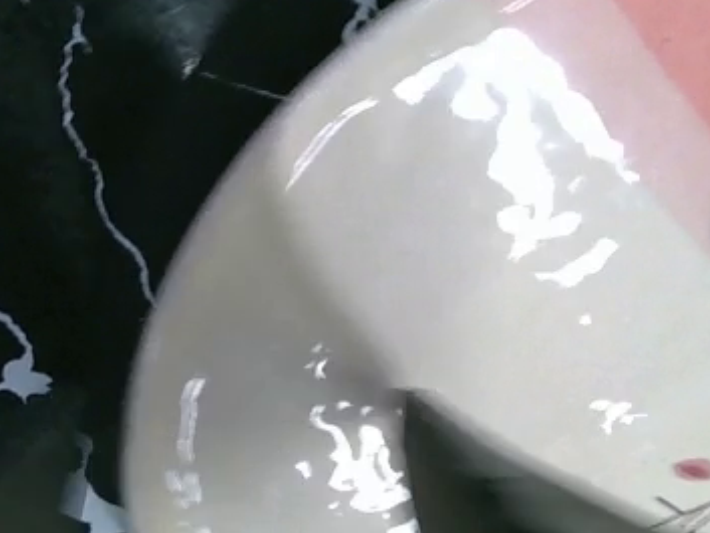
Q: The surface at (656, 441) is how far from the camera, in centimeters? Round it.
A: 18
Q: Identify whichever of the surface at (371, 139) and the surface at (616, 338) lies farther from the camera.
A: surface at (616, 338)
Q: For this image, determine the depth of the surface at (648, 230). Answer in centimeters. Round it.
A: 16
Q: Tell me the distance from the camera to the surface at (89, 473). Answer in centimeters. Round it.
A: 16
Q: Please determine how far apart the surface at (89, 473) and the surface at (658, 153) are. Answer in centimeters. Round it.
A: 13
